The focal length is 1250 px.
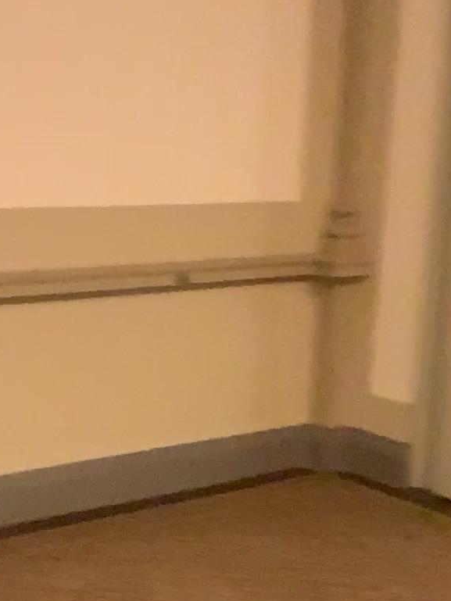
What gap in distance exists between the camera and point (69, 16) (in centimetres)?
442

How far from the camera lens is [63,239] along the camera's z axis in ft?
14.8

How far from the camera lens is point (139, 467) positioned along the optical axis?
4.79 m

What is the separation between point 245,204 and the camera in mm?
5041

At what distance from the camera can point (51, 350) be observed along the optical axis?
4554 millimetres

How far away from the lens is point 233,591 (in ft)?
12.5

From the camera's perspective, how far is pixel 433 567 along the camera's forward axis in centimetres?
408
